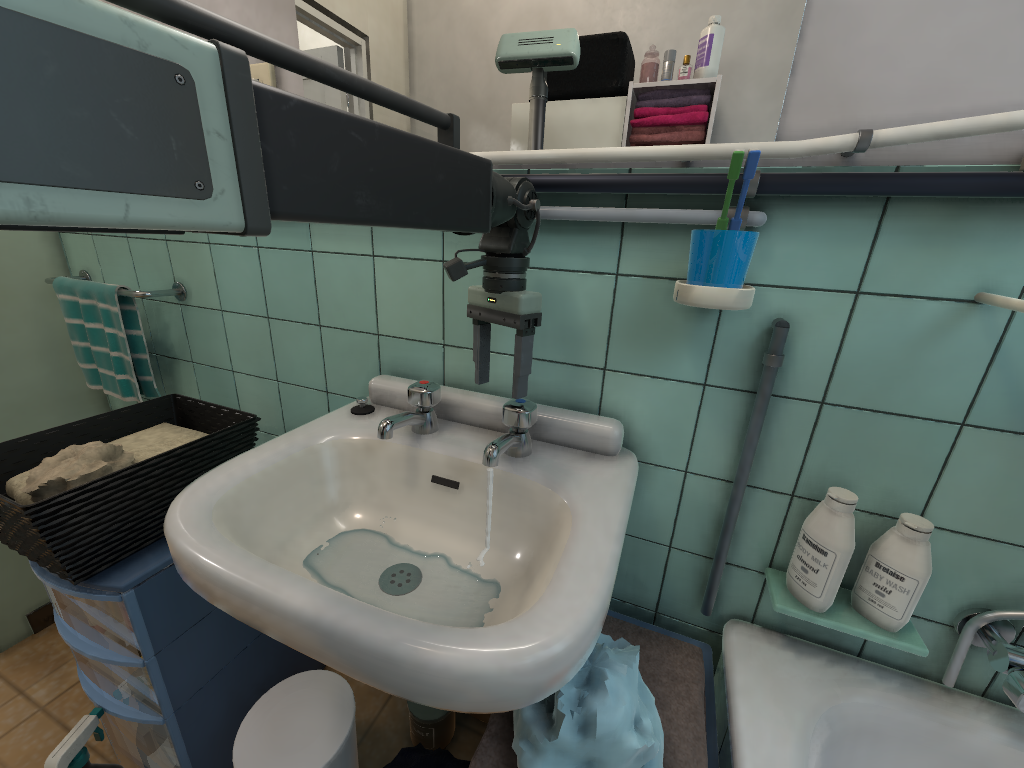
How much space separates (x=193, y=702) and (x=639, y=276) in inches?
45.81

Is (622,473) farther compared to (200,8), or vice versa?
(622,473)

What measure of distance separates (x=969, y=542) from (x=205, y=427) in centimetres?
138.8

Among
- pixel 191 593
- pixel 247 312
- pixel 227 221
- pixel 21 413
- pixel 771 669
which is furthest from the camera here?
pixel 21 413

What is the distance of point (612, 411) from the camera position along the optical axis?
69.9cm

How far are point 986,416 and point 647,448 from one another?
16.20 inches

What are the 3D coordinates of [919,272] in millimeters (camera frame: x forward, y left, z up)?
(502, -493, 135)

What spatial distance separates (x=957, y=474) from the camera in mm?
547

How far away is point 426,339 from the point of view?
2.612ft

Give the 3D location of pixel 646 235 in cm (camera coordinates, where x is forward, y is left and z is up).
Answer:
(60.1, -19.5, 21.5)

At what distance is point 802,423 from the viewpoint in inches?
23.52

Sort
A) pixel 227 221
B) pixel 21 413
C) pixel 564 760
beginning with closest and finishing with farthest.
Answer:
1. pixel 227 221
2. pixel 564 760
3. pixel 21 413

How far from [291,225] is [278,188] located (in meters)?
0.678

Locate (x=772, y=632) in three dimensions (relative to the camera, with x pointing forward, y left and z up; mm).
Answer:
(693, -435, -415)

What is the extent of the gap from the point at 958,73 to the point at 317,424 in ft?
3.144

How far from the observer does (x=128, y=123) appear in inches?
7.43

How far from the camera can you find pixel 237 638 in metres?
0.897

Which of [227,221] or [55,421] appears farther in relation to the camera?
[55,421]

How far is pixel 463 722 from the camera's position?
3.515 ft

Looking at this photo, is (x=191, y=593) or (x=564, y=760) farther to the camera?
(x=191, y=593)

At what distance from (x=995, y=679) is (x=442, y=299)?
3.359 feet

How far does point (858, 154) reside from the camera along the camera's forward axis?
496 millimetres

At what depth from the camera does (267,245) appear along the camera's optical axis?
87.6 cm
